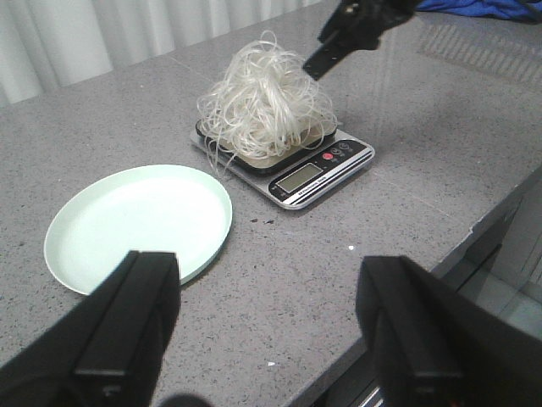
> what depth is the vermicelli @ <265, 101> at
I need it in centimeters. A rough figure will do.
around 46cm
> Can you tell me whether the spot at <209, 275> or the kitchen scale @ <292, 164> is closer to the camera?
the spot at <209, 275>
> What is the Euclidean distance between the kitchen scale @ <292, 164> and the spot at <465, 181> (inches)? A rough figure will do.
around 8in
